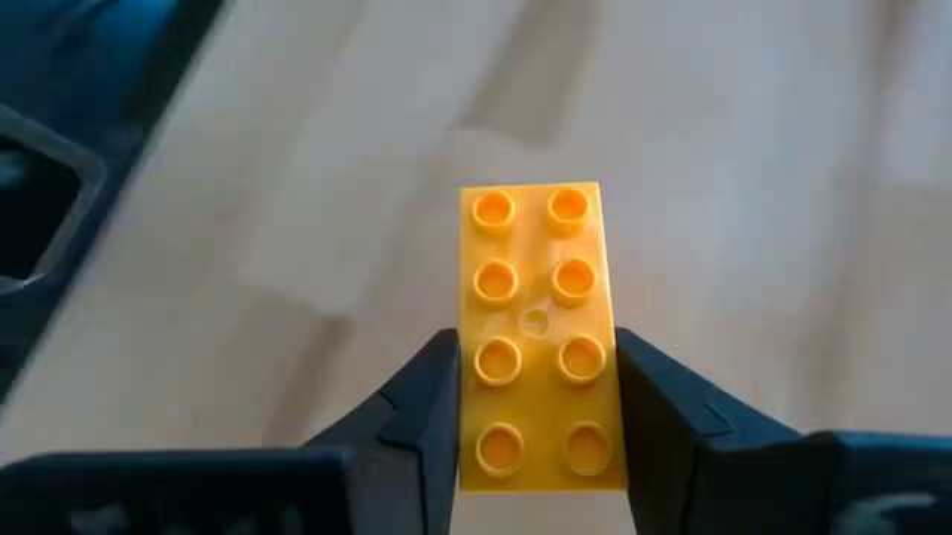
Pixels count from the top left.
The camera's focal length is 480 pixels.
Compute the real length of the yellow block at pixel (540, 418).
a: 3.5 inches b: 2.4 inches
b
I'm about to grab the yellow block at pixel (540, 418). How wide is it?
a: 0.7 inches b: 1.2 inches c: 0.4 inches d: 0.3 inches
b
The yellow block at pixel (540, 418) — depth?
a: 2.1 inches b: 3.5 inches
b
